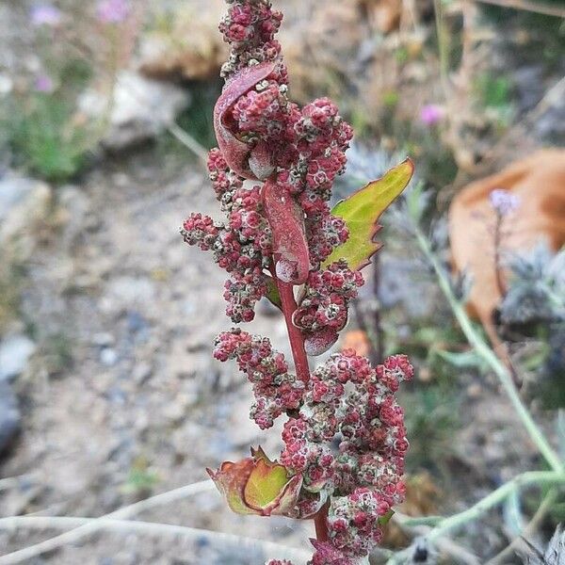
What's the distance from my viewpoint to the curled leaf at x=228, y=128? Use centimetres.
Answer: 21.4 cm
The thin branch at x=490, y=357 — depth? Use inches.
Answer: 14.9 in
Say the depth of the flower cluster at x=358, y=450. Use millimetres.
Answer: 238 mm
